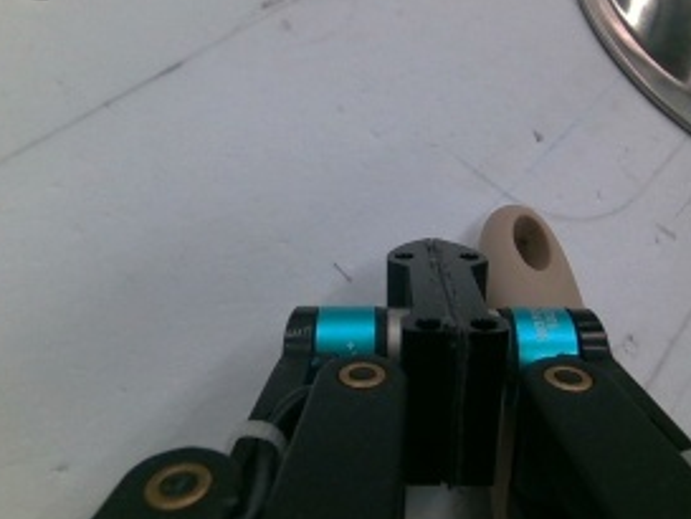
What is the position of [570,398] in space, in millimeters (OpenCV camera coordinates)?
(26, 16, 62)

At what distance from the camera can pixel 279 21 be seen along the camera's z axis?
145 millimetres

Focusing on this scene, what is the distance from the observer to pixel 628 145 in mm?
142

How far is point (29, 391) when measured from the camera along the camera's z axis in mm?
97

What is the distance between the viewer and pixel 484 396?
2.85 inches

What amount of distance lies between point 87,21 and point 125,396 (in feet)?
0.30

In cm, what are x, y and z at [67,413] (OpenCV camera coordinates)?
(-4.7, 2.6, 9.6)

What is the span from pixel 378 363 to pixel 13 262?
7.7cm

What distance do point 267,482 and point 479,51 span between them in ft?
0.43

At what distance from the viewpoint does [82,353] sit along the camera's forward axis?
0.10 m

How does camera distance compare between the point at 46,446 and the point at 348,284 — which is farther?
the point at 348,284

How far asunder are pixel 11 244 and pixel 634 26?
17.1 centimetres

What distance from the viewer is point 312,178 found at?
0.408 feet

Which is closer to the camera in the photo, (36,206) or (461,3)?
(36,206)

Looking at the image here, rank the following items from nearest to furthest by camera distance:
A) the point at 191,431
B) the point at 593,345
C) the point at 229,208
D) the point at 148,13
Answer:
the point at 593,345 → the point at 191,431 → the point at 229,208 → the point at 148,13

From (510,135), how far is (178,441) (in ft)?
0.34

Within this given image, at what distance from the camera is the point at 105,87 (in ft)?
0.42

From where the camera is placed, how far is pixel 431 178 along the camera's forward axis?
12.9cm

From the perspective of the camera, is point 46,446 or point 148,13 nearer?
point 46,446

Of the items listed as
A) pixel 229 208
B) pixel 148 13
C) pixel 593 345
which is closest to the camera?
pixel 593 345

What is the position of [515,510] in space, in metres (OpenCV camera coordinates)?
(0.023, 0.033, 0.071)

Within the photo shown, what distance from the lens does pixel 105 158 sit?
11.9 centimetres

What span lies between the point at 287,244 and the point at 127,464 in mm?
50
